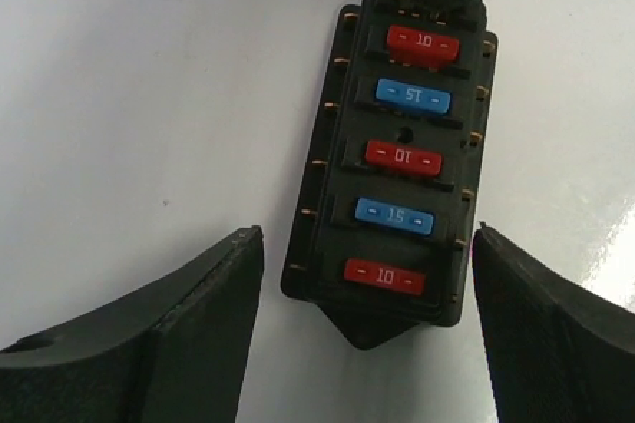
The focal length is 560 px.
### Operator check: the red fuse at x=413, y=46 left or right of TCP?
right

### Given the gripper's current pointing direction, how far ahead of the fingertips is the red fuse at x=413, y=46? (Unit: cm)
4.6

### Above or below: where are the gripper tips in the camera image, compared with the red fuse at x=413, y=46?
below

